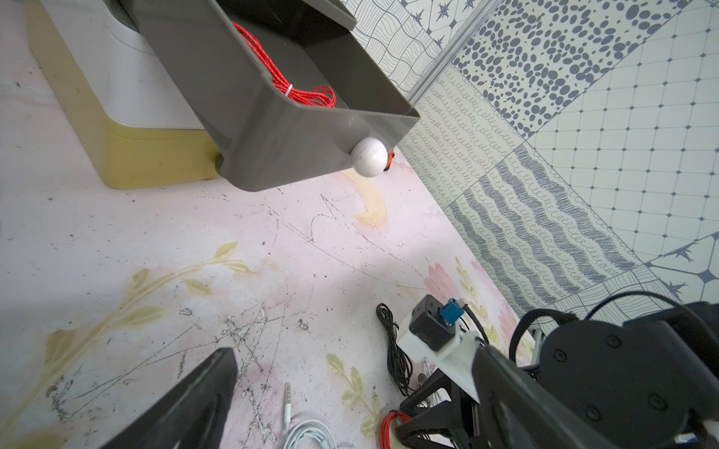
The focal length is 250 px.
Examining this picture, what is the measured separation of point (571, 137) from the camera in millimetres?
607

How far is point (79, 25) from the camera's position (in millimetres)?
181

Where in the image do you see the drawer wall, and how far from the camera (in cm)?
(252, 116), 11.5 cm

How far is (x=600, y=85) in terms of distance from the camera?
1.858 feet

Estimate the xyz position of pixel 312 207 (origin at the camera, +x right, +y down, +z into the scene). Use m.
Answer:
(-0.066, -0.016, 0.395)

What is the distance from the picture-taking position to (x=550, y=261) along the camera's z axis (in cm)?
65.3

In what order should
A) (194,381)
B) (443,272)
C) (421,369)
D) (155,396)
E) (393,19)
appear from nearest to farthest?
(194,381), (155,396), (421,369), (443,272), (393,19)

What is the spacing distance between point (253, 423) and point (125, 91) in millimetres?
253

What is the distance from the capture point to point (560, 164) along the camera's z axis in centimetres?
62.4

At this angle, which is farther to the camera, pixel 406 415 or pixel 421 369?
pixel 421 369

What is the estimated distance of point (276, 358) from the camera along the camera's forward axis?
239 millimetres

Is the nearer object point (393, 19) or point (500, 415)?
point (500, 415)

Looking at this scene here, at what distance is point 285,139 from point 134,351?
189mm

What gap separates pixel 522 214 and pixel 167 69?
0.785 metres

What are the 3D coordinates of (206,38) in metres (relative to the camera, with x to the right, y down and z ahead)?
(-0.071, -0.081, 0.121)

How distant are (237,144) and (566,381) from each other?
0.220m

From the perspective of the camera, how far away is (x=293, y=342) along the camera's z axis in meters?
0.258

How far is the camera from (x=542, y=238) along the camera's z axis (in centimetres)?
66.1
